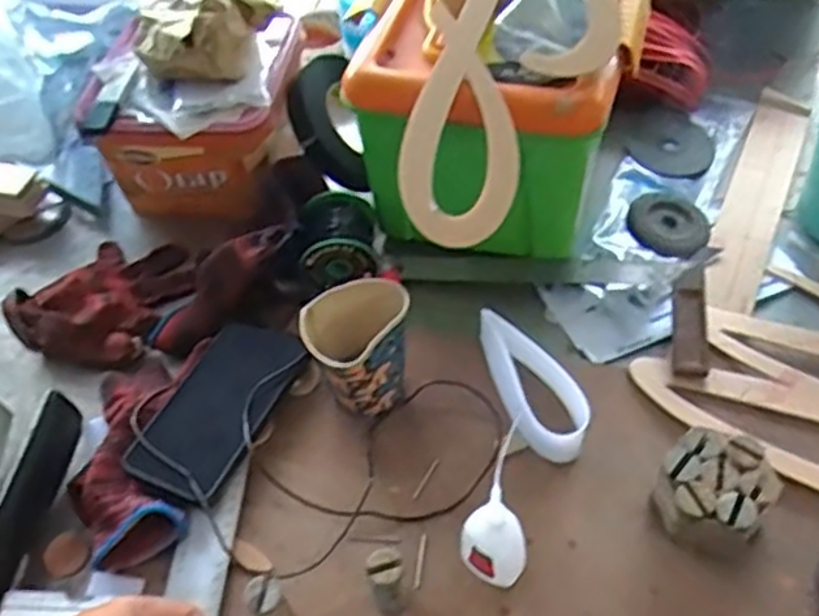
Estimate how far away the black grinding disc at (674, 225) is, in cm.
75.9
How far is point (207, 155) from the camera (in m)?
0.755
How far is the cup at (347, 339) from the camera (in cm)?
62.3
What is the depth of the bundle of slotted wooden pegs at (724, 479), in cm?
56.0
